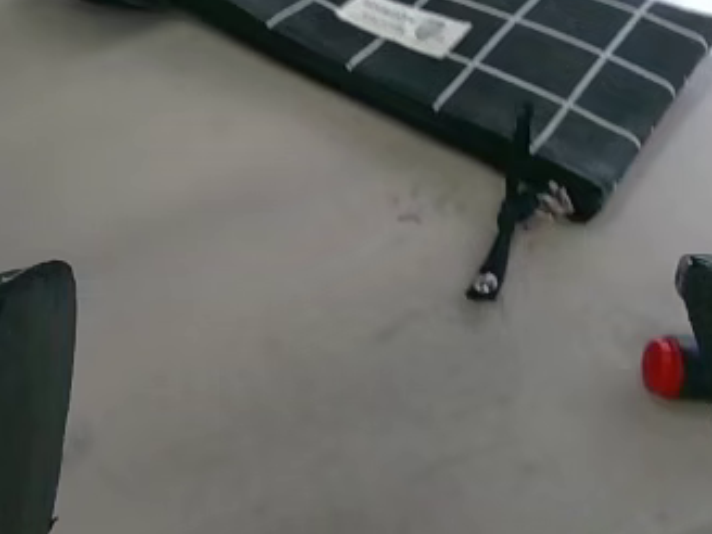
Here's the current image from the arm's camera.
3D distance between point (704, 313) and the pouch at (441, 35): 0.250 m
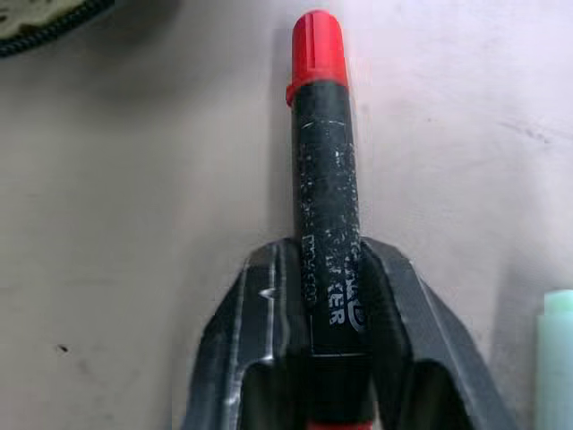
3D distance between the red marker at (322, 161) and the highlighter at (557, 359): 0.074 m
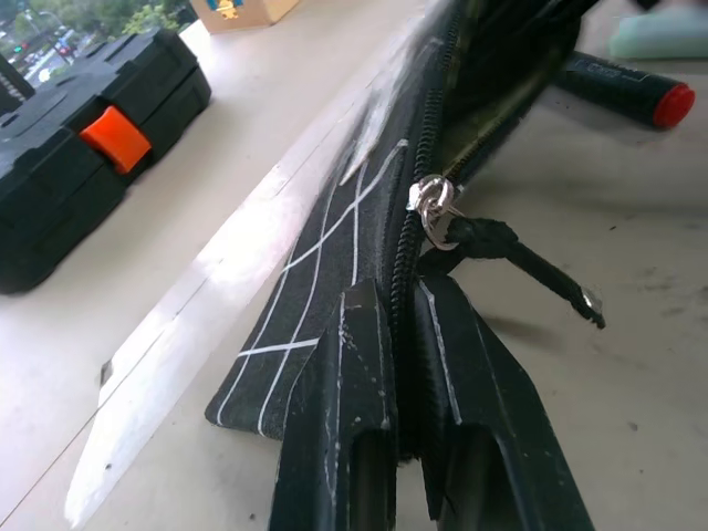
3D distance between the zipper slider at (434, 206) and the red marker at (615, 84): 0.158 m
